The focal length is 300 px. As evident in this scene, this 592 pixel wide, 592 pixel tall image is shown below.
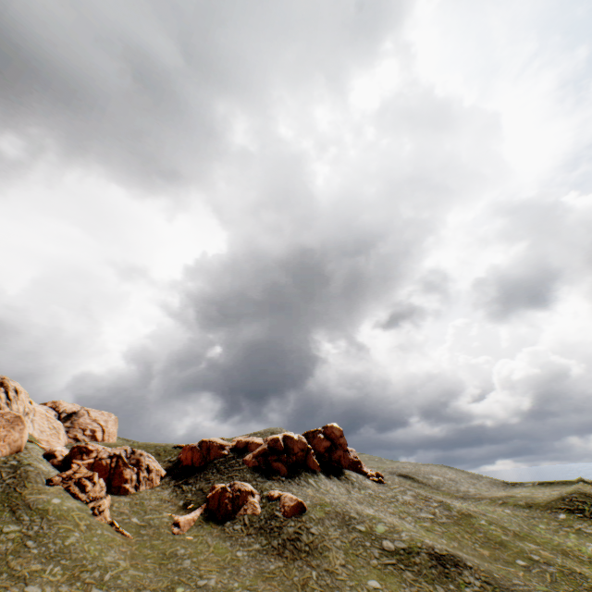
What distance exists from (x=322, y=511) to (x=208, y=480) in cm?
1718

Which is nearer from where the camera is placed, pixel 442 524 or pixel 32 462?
pixel 32 462

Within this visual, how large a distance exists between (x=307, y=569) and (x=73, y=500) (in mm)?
24092

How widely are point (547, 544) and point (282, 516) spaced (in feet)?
107

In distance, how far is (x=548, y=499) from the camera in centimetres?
5038

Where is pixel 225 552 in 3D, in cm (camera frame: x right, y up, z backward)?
(-682, -2474, -2853)

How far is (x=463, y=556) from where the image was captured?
30.2 metres

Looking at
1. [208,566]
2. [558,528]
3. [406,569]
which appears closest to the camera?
[208,566]

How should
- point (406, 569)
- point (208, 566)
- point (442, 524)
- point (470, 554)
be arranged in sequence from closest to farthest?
point (208, 566), point (406, 569), point (470, 554), point (442, 524)

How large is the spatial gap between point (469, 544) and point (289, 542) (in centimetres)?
2158

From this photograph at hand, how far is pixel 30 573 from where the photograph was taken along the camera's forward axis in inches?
829

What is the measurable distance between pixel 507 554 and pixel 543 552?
484 centimetres

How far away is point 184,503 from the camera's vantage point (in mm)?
37125

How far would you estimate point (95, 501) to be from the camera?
3162 cm

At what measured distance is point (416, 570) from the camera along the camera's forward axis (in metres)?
28.2

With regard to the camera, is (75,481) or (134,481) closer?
(75,481)

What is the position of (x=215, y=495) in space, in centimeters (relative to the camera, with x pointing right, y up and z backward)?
(-1008, -2483, -3688)

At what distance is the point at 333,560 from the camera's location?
28109mm

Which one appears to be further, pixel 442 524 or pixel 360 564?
pixel 442 524

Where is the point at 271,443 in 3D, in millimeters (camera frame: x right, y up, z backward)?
(-3827, -23037, -46219)

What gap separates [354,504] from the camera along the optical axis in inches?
1547

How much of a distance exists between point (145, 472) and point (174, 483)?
432cm

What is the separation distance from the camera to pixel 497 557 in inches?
1264
